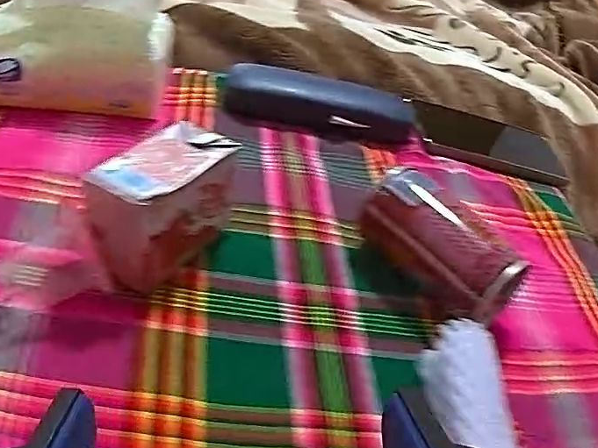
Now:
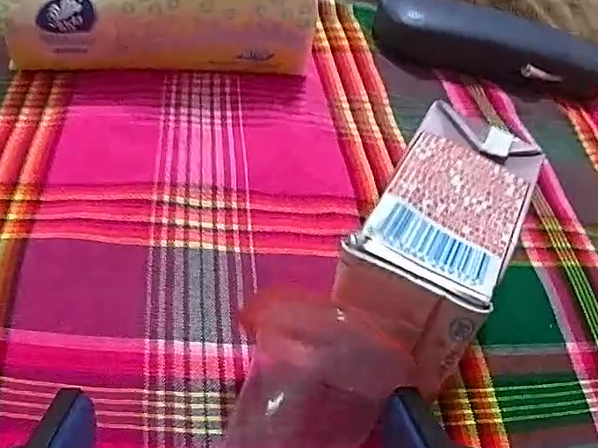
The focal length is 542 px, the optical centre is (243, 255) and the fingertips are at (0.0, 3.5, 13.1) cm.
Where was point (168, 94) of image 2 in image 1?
[64, 126]
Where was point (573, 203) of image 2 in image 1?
[334, 206]
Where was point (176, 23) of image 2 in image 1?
[71, 80]
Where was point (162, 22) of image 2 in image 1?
[62, 79]
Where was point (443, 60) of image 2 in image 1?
[267, 113]
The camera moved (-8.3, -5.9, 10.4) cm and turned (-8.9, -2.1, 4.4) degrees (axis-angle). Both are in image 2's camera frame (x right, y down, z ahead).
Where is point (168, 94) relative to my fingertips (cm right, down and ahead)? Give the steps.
Same point in image 1: (64, 126)
Lens distortion: too large to triangulate
Depth ≈ 21.6 cm
Right of the camera ≈ -3.1 cm
Down from the camera ≈ -6.7 cm
Offset = (right, down, depth) - fingertips = (-3.1, -6.7, 21.6) - (0.0, 3.5, 13.1) = (-3.1, -10.2, 8.5) cm
Would closing now pinch that exact spot? no
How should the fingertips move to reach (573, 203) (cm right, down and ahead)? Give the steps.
Same point in image 1: (334, 206)
Lens distortion: too large to triangulate
Depth ≈ 20.5 cm
Right of the camera ≈ 14.5 cm
Down from the camera ≈ -2.3 cm
Offset = (right, down, depth) - fingertips = (14.5, -2.3, 20.5) - (0.0, 3.5, 13.1) = (14.5, -5.8, 7.4) cm
Would closing now pinch that exact spot? no
